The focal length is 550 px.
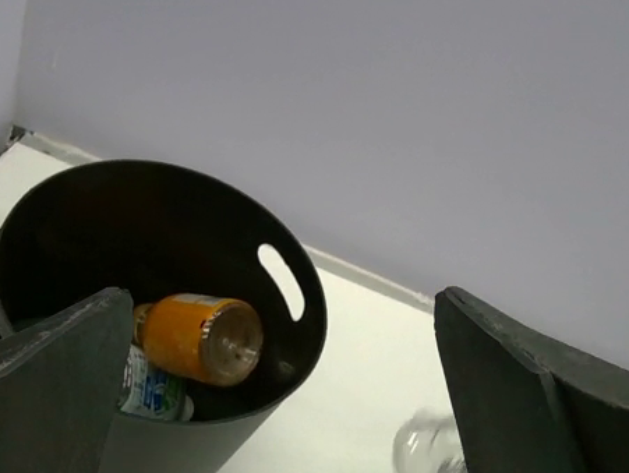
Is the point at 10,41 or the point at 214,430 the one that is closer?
the point at 214,430

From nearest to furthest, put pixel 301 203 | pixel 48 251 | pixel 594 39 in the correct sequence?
pixel 48 251
pixel 594 39
pixel 301 203

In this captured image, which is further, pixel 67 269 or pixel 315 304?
pixel 67 269

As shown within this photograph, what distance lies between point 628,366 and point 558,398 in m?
0.98

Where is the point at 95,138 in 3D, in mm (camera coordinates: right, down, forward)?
(-288, -128, 710)

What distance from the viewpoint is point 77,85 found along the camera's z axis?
663 millimetres

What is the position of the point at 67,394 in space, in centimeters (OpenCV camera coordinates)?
(-5.0, 3.2, 10.9)

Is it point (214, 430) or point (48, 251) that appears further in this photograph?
point (48, 251)

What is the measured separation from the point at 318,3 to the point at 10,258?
41.6cm

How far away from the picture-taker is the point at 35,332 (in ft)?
0.35

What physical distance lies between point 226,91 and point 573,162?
0.43m

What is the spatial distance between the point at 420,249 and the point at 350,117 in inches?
9.02

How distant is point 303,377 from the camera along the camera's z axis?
304mm

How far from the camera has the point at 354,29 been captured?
59.2cm

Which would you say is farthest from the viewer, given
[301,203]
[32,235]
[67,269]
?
[301,203]

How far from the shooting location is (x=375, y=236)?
77.4 centimetres

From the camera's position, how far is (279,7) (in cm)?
58.3

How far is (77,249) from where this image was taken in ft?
1.25

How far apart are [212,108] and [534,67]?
0.37 m

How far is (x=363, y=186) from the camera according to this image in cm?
72.3

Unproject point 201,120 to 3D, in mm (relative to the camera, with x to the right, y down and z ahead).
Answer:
(-141, -145, 680)

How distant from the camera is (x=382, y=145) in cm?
68.1

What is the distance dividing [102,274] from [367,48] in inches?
14.74
